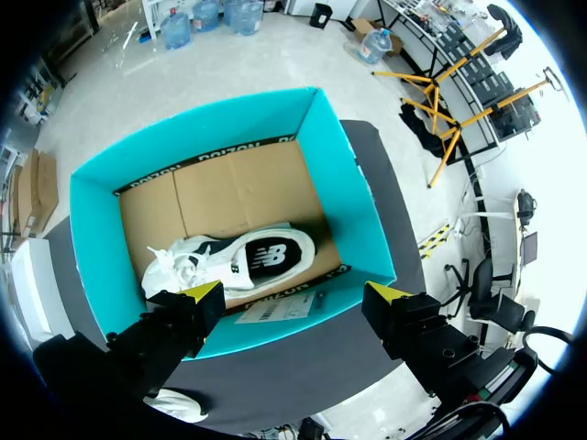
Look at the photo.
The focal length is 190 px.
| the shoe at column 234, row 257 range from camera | 22.9 centimetres. |
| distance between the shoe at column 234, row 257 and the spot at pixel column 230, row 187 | 15.3 centimetres. |
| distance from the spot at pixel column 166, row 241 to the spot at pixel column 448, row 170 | 245.7 centimetres. |
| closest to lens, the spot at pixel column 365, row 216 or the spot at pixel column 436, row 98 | The spot at pixel column 365, row 216. |
